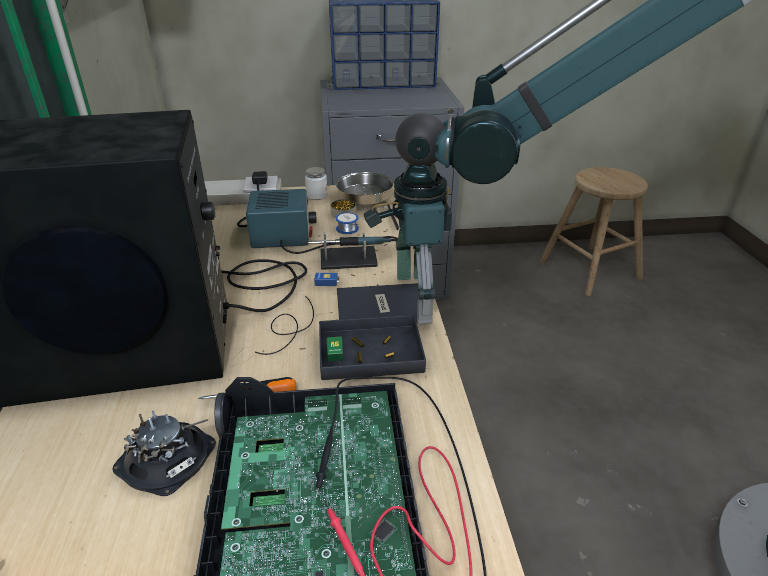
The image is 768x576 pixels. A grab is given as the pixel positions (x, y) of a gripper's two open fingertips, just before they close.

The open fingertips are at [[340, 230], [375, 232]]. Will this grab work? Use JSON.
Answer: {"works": false, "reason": "finger_hits_object"}

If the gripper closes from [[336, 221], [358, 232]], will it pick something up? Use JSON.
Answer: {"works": true}

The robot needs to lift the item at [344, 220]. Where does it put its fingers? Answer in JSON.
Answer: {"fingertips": [[332, 227], [361, 226]]}

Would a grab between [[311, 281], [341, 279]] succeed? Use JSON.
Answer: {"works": true}

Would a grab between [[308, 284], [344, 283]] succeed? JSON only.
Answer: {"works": true}

